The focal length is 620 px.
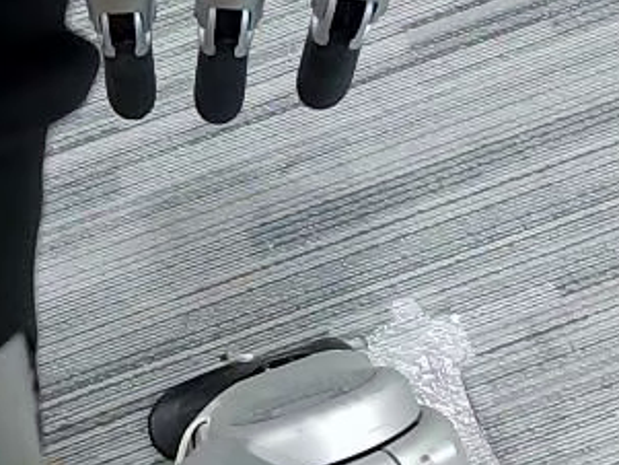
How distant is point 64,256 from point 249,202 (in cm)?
20.1

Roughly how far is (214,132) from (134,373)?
0.266 m

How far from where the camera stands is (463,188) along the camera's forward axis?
69.8 centimetres

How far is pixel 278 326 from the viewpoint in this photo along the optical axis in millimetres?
634

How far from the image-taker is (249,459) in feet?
0.753

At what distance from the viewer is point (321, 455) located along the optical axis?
24.9 centimetres

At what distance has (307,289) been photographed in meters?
0.647

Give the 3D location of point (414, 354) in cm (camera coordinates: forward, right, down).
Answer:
(65.7, 9.9, 12.1)

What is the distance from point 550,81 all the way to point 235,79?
620 mm

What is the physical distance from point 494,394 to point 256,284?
9.86 inches

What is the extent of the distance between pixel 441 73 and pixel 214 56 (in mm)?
577

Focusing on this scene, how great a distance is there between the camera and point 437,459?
0.853ft

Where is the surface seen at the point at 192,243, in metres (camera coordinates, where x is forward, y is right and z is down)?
(0.632, -0.119, 0.012)

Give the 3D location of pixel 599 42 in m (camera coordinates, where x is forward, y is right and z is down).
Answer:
(0.751, 0.295, -0.201)

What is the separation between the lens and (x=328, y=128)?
2.242ft

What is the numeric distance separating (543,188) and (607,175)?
65mm

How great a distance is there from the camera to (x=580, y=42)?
74.7 centimetres

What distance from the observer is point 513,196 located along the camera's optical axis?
2.315ft
